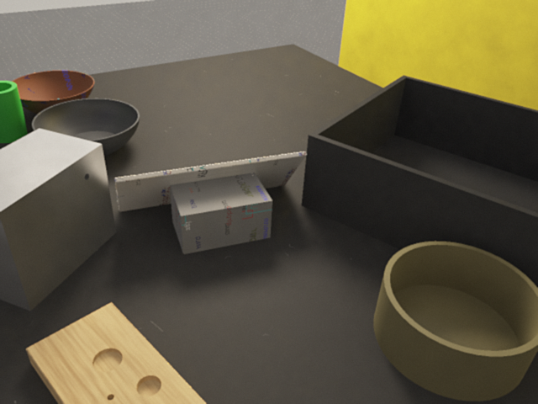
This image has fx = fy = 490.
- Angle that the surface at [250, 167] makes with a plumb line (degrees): 35°
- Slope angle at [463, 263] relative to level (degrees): 90°
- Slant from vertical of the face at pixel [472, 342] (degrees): 90°
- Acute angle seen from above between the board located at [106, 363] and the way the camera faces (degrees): 46°
